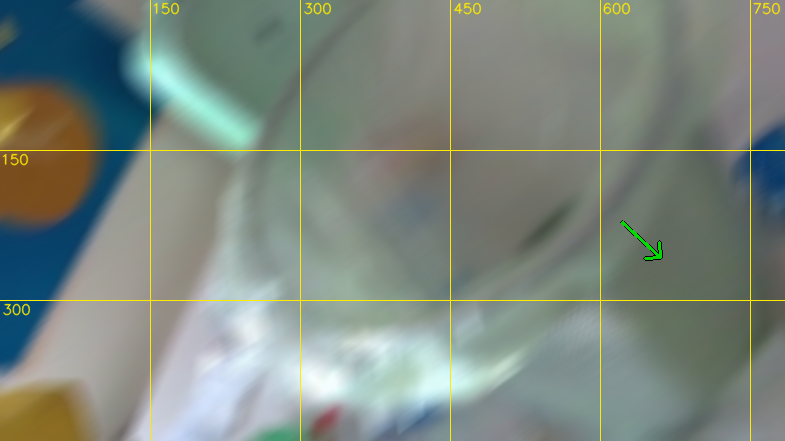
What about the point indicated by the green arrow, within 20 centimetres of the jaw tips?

Nope.

